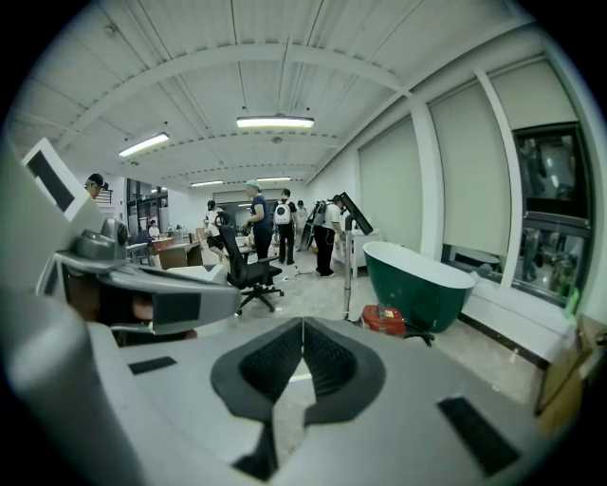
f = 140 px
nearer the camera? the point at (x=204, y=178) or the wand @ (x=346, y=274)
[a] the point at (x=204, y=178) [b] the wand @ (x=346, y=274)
[b] the wand @ (x=346, y=274)
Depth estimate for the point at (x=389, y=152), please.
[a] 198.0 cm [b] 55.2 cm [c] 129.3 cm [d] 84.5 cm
[a] 198.0 cm
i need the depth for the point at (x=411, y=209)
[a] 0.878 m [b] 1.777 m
[b] 1.777 m
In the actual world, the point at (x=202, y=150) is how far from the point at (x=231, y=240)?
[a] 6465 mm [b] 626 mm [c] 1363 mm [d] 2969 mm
[d] 2969 mm
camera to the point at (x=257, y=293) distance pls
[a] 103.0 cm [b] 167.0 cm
[b] 167.0 cm
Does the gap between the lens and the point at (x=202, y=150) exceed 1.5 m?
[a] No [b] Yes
[b] Yes
